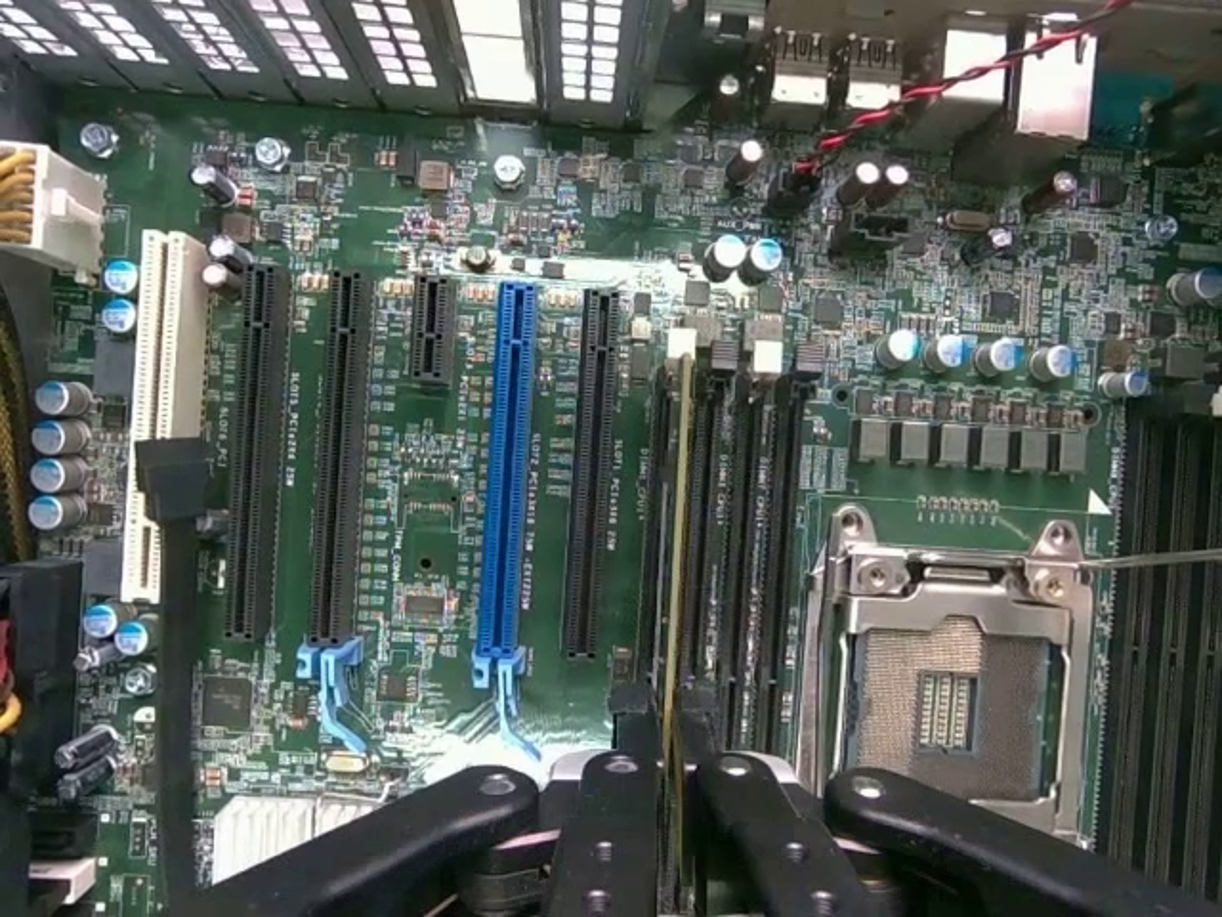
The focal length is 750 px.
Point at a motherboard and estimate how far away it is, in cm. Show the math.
Location: (541, 402)
Edge pixels: (85, 503), (1116, 536)
Apparent size = √((1116 − 85)² + (536 − 503)²) = 1032 px
Actual size ≈ 26.4 cm
Distance from the camera = focal length × actual size ÷ apparent size = 750 × 26.4 ÷ 1032 = 19.2 cm
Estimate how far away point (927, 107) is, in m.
0.172
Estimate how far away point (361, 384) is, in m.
0.185
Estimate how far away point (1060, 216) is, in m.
0.196
